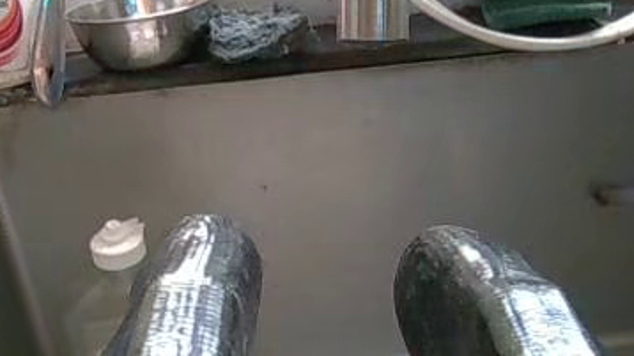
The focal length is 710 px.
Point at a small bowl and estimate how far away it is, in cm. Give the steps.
Pixel: (142, 29)
Edge pixels: (76, 36), (203, 25)
Size in the image = √((203 − 76)² + (36 − 25)²) = 127 px
True size ≈ 7.2 cm
Depth = focal length × true size / size in the image = 710 × 7.2 / 127 = 40.3 cm
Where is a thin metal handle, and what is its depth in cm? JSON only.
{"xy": [48, 54], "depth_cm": 40.3}
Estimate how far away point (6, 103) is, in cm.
41.0
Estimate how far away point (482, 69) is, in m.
0.412
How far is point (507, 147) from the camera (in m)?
0.436
